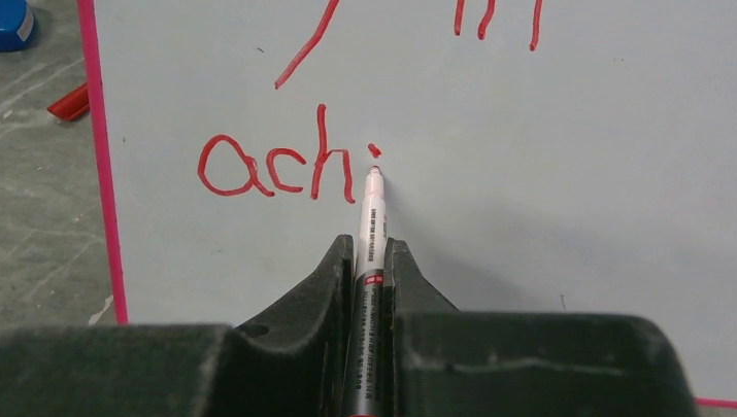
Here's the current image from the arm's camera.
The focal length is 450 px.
### Estimate the true distance between the spot at pixel (685,181) and the spot at pixel (714,312). [inches]
About 3.7 in apart.

### Hey, which is nearer the camera, the spot at pixel (320,12) or the spot at pixel (673,235)?
The spot at pixel (320,12) is in front.

### How far from the camera would you say the spot at pixel (714,312) is? [inches]
I'd estimate 9.6 in.

### How far into the scene is the spot at pixel (432,223), counting from the camera? [inches]
Maybe 8.4 in.

### the spot at pixel (393,68) further than 4 in from cam
Yes.

### Looking at this photo, what's the depth of the spot at pixel (685,181)? [inches]
Depth: 8.0 in.

### Range to the spot at pixel (46,320)? [inches]
Around 10.6 in.

### how far between the spot at pixel (393,68) and the spot at pixel (320,12)
[inches]
Around 1.4 in, point to point.

